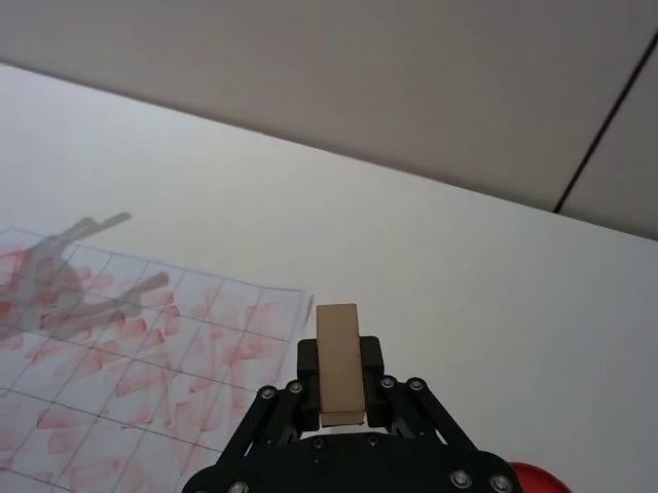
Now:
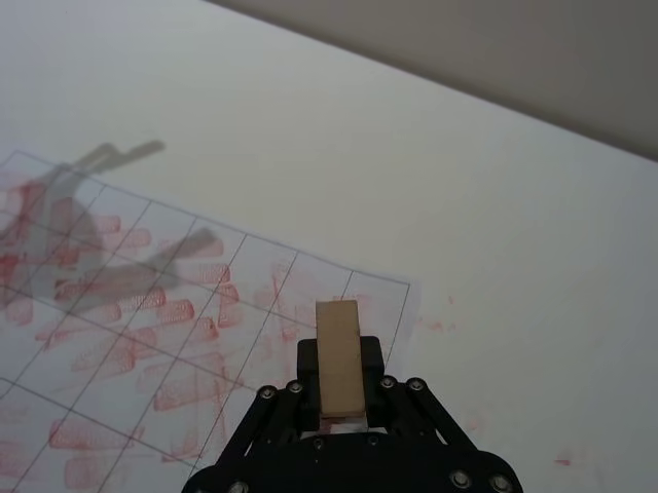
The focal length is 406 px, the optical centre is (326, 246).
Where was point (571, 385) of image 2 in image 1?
[421, 348]
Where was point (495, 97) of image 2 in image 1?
[372, 158]
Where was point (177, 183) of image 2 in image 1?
[134, 239]
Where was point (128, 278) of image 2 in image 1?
[96, 309]
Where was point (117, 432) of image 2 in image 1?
[88, 413]
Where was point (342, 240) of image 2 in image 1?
[257, 268]
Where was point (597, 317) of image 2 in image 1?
[442, 302]
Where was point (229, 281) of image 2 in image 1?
[173, 303]
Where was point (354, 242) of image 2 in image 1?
[265, 268]
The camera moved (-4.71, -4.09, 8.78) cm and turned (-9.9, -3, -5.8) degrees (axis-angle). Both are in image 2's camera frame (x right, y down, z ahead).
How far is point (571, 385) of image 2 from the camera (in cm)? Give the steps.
Same point in image 1: (421, 348)
Lens distortion: small
Without the rotation = (421, 348) rotated by (9.9, 3, 5.8) degrees = (433, 287)
Parallax in x = 433 - 571 = -138 px
Pixels from centre = 433 - 326 = 107 px
Depth = (focal length · move right - pixels from centre · move ahead) / parallax = (406 · (-4.71) - 107 · 8.78) / (-138) = (-1912.26 - 939.46) / (-138) = -2851.72 / (-138) = 20.7 cm
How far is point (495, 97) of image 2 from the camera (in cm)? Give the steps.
Same point in image 1: (372, 158)
Lens distortion: small
Without the rotation = (372, 158) rotated by (9.9, 3, 5.8) degrees = (410, 87)
Parallax in x = 410 - 495 = -85 px
Pixels from centre = 410 - 326 = 84 px
Depth = (focal length · move right - pixels from centre · move ahead) / parallax = (406 · (-4.71) - 84 · 8.78) / (-85) = (-1912.26 - 737.52) / (-85) = -2649.78 / (-85) = 31.2 cm
